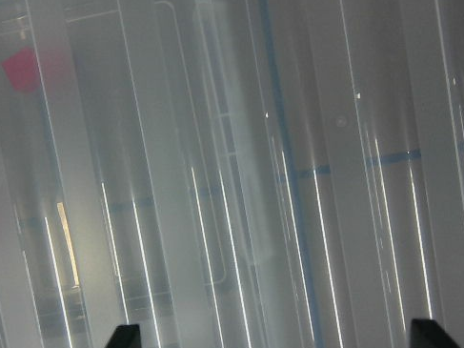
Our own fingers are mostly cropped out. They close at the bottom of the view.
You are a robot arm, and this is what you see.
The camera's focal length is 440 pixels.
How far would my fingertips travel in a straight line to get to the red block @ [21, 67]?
It measures 42.9 cm.

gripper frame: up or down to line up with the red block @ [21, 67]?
It's up in the gripper's frame.

